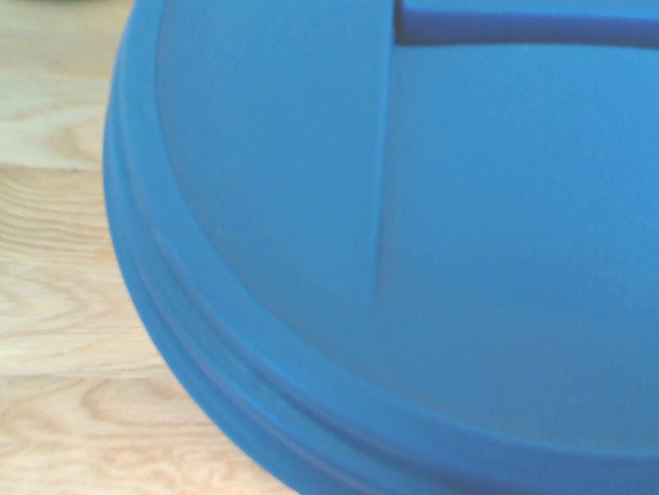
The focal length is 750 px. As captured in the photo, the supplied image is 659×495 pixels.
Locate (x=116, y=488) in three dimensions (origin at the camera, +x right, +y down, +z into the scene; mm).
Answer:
(-82, 92, 292)

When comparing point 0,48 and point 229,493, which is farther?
point 0,48

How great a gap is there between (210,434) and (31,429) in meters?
0.07

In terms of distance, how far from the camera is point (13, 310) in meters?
0.32

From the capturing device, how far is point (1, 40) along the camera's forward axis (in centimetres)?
37.3

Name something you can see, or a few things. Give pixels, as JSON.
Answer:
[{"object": "blue lid", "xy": [454, 233]}]

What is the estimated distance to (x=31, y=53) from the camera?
1.216ft

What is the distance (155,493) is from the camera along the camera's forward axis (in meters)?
0.29

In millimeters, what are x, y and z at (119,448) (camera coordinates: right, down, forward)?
(-82, 78, 298)

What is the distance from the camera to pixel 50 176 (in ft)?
1.13

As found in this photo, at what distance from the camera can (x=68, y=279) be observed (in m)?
0.33

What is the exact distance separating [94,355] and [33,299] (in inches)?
1.48

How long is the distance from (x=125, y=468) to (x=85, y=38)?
8.25 inches

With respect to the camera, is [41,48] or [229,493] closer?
[229,493]

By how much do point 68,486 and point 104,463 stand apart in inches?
0.61

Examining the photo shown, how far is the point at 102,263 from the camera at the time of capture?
32.8 centimetres

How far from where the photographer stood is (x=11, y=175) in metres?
0.34
